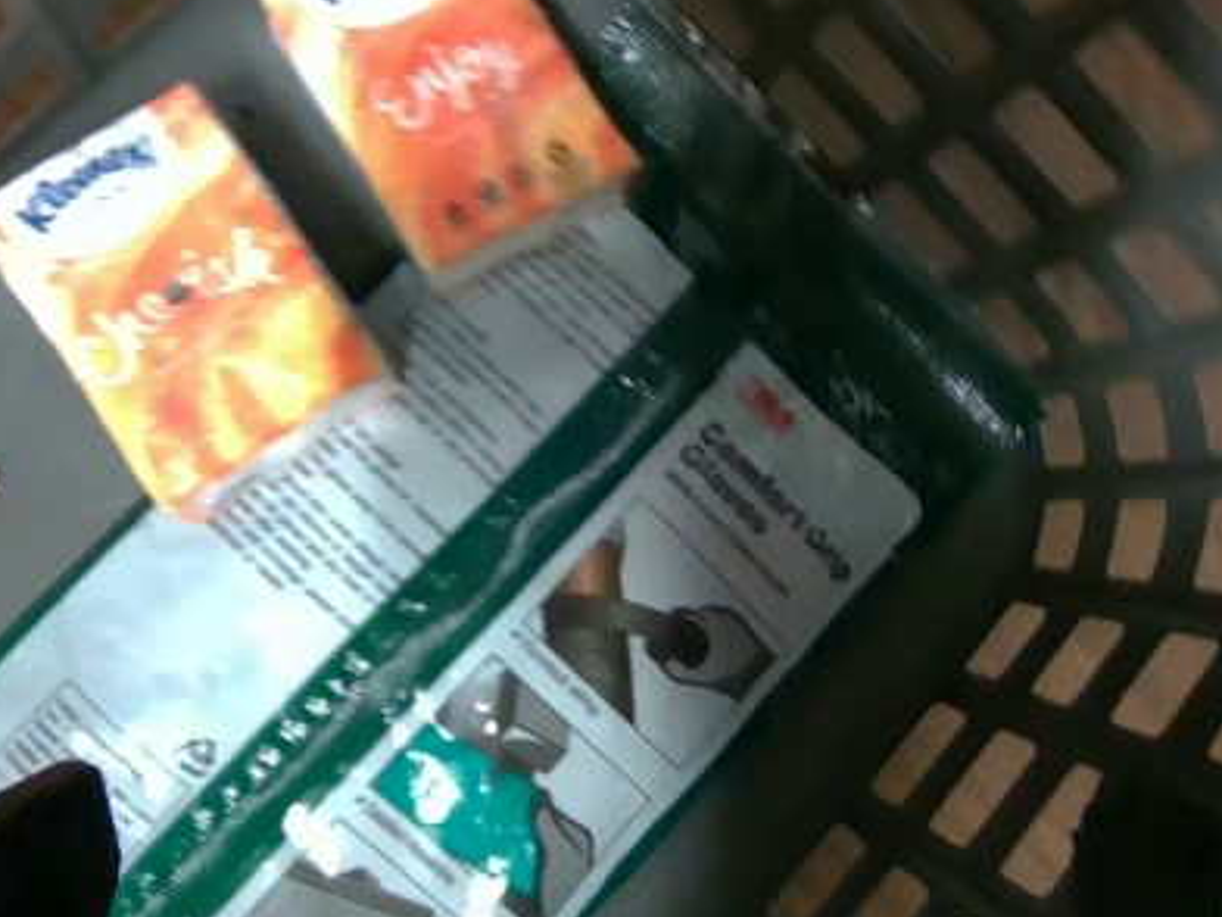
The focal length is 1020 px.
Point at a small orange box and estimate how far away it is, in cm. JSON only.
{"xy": [148, 247], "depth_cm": 19.4}
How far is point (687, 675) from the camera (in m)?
0.231
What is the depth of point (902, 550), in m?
0.243
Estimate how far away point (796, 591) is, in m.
0.237
